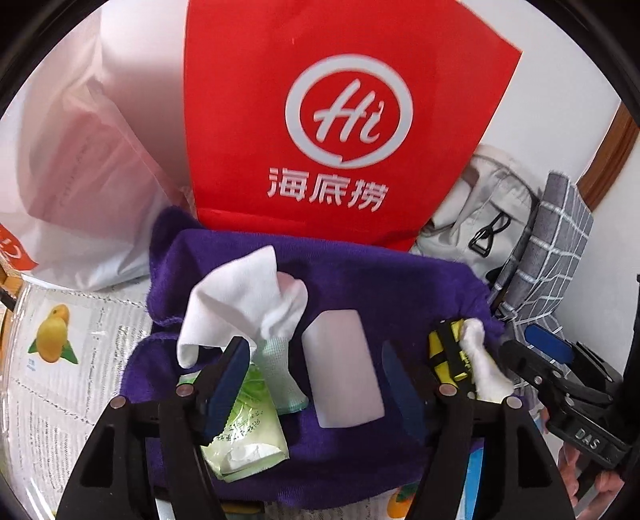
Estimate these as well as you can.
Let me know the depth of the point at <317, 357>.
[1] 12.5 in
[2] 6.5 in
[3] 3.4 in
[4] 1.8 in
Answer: 2
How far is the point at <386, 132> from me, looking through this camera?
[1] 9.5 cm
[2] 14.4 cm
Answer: 2
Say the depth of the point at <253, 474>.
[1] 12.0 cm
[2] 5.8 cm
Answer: 1
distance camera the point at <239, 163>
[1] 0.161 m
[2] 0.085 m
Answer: 1
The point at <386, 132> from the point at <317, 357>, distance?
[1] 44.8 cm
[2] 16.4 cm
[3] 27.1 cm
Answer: 2
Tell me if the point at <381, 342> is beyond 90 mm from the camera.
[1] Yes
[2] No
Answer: 1
